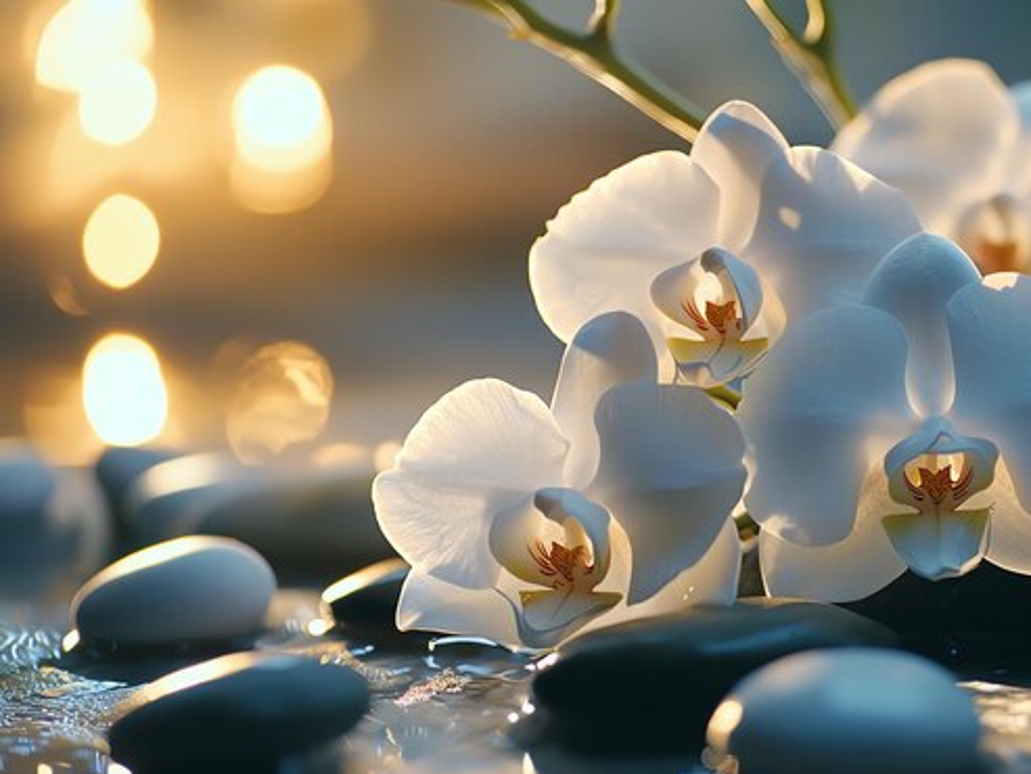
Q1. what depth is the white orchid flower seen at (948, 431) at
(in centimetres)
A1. 54.8 cm

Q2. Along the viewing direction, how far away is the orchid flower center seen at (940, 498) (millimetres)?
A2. 553 mm

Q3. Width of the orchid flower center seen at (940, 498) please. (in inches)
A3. 0.8 in

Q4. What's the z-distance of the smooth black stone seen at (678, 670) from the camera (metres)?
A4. 0.548 m

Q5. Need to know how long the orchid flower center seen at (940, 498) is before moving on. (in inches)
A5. 1.3 in

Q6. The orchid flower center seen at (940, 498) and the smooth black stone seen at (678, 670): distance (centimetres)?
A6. 6.6 cm

